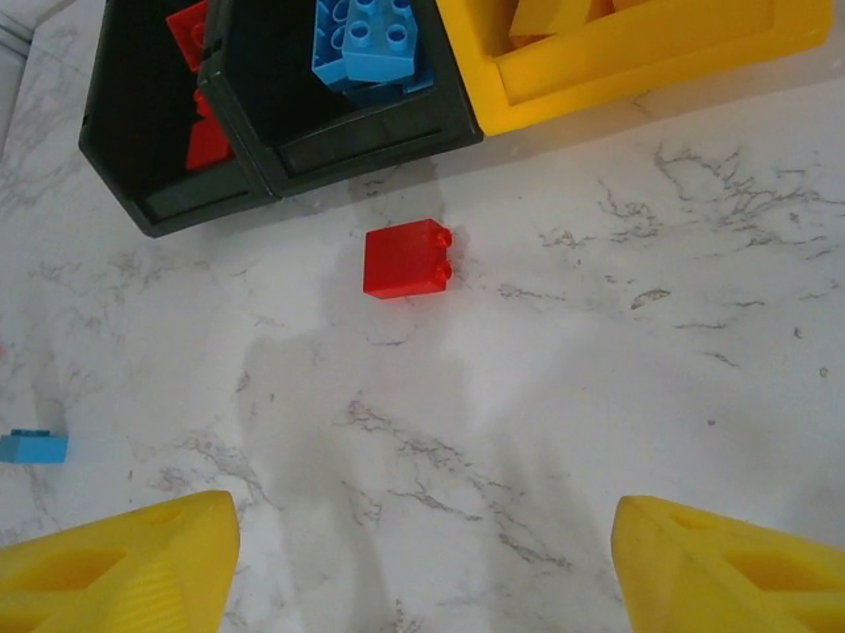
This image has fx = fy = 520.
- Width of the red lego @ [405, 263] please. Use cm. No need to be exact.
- around 4 centimeters
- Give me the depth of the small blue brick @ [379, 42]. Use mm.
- around 221 millimeters
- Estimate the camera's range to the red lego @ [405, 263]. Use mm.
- around 244 millimeters
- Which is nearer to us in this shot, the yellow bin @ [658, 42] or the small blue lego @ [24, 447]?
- the yellow bin
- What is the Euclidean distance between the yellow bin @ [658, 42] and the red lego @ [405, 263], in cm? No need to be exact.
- around 13 centimeters
